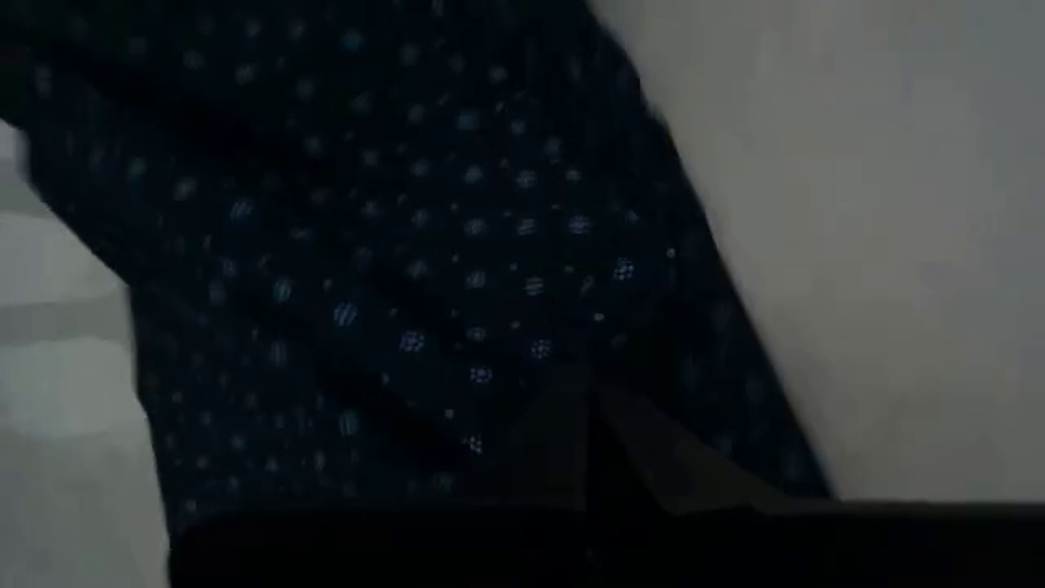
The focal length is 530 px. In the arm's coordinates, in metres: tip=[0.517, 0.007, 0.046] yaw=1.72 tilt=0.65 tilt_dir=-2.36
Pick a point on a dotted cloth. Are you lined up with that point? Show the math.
Dotted cloth: at (368, 180)
Going straight down, the gripper lands at: (627, 383)
Error right in the image ≈ -0.076 m
Error up in the image ≈ 0.063 m
Image right, in the arm's axes = (cos(yaw), sin(yaw)) = (cos(1.72), sin(1.72)) = (-0.149, 0.989)
Image up, in the arm's axes = (-sin(yaw), cos(yaw)) = (-0.989, -0.149)
Move = error right × image right + error up × image up = -0.076 × (-0.149, 0.989) + 0.063 × (-0.989, -0.149) = (-0.051, -0.085) m
New position = tip + move = (0.517, 0.007) + (-0.051, -0.085) = (0.466, -0.078) m
Distance to move = √((-0.051)² + (-0.085)²) = 0.099 m
Lined up (within 0.02 m)? 0.099 ≥ 0.02, so no
